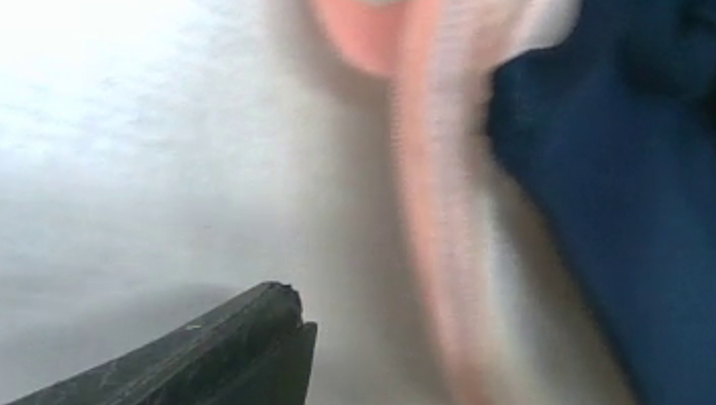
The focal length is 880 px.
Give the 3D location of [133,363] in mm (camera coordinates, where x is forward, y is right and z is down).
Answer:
(112, -26, 19)

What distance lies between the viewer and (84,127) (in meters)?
0.168

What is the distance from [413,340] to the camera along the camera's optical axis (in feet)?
0.645

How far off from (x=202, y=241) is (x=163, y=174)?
0.015 metres

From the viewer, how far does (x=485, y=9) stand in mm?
162

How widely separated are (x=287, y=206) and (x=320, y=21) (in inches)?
1.49

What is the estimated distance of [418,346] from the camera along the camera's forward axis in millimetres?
197

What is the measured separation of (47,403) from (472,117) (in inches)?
3.45

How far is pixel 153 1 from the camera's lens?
0.171 metres

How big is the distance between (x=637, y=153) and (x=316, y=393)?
8.3 centimetres

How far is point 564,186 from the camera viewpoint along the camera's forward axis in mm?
160

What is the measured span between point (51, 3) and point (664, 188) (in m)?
0.120

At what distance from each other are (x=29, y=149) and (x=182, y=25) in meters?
0.034

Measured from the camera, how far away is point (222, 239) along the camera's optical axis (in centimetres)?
17.9

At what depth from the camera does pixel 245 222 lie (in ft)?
0.590

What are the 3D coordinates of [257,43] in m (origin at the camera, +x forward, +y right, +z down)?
(0.178, -0.018, -0.031)

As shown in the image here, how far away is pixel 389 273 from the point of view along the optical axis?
0.193 m

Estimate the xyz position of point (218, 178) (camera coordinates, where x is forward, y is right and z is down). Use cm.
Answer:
(17.8, -2.5, -0.5)
